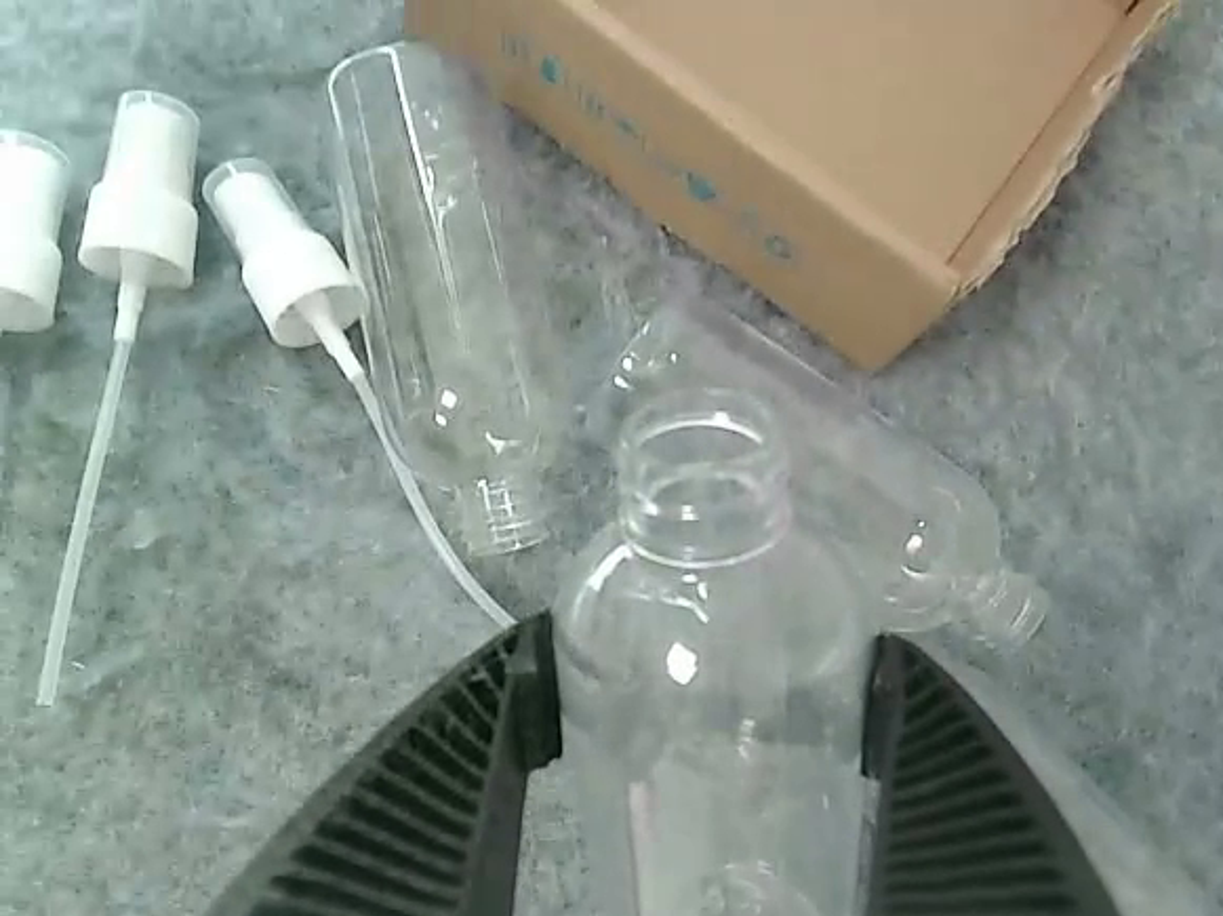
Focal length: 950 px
Operator: i wonder if the bottle at [443, 262] is wider than 1.9 cm
Robot: Yes
Operator: depth from camera for the bottle at [443, 262]
Report lengths in cm.
Robot: 23.0
Operator: What's your best estimate of how long the bottle at [443, 262] is? Report lengths in cm.
Robot: 12.7
